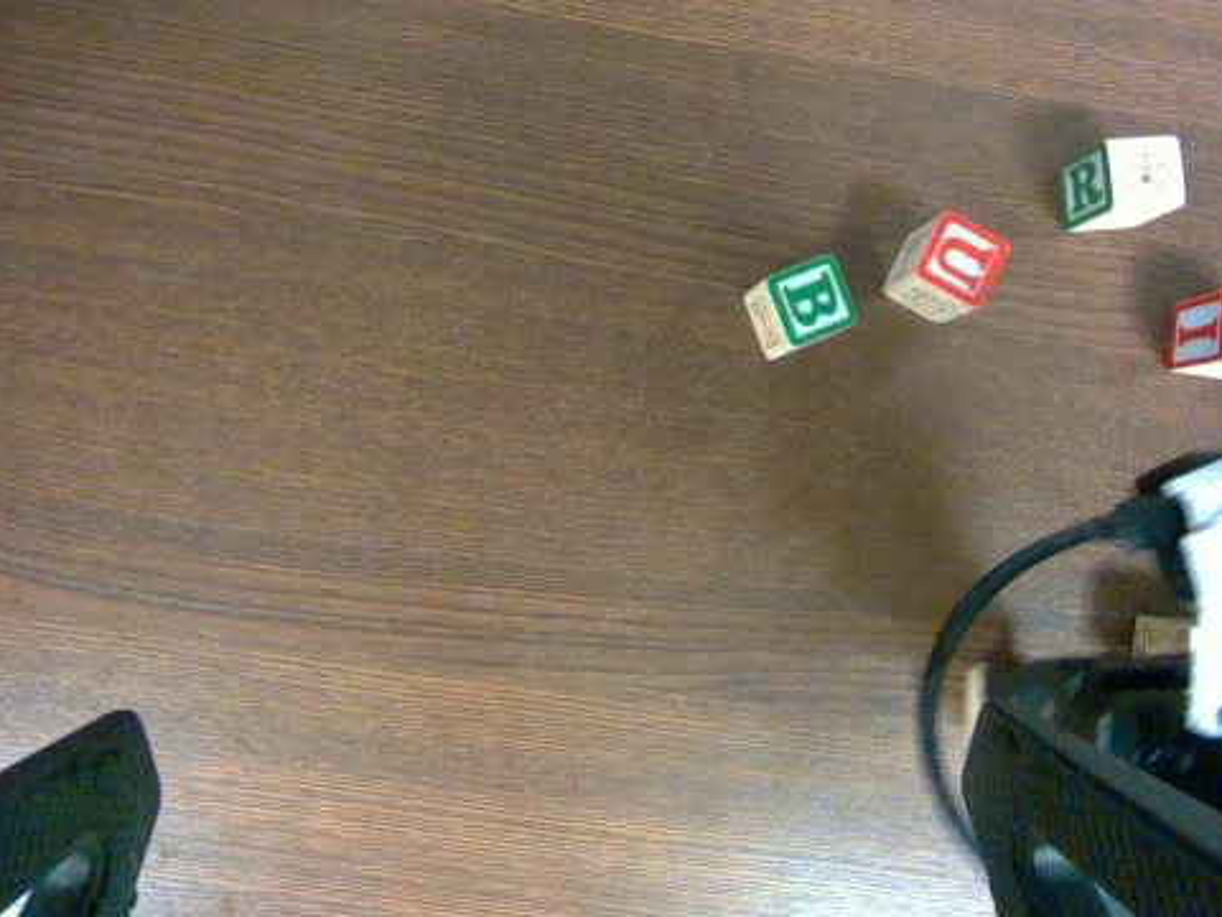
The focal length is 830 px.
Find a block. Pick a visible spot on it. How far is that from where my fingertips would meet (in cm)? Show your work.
Where the fingertips would meet: pixel (558, 753), depth ≈ 9.5 cm
Block: pixel (1121, 177), depth ≈ 32.9 cm
Forward = object depth − fingertip depth = 32.9 − 9.5 = 23.4 cm
Right of the fingertips ≈ 22.4 cm
Down from the fingertips ≈ -14.7 cm
Straight-line distance = √(forward² + right² + down²) = √(23.4² + 22.4² + (-14.7)²) = 35.6 cm
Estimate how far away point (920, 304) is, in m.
0.342
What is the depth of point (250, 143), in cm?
33.9
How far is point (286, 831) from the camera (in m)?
0.328
